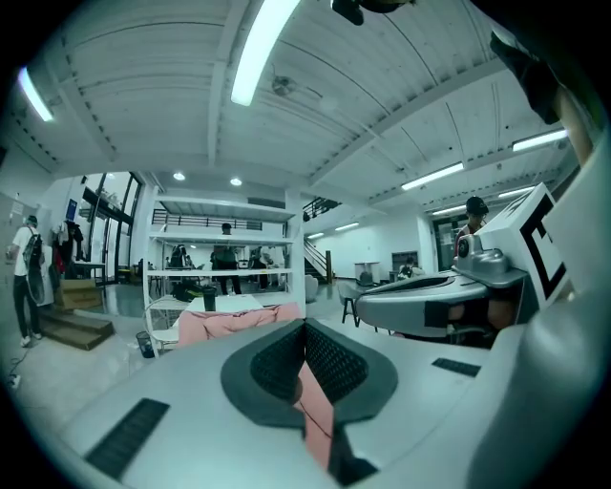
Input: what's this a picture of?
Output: it's a wide fisheye view of a bright workshop-like room, with a grey machine part up close, white shelves behind it and a few people around.
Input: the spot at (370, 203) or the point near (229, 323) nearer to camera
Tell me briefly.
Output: Looks like the point near (229, 323).
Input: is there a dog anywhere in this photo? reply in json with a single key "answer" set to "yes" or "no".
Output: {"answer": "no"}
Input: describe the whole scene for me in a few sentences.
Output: a fisheye camera looks out over a large indoor space with a white ceiling and long strip lights. a grey surface with a dark, v-shaped textured piece fills the front, with pink material behind it and a white shelving unit further back. someone with a backpack stands on the left near some cardboard, and a person in a dark cap is on the right by some grey equipment.
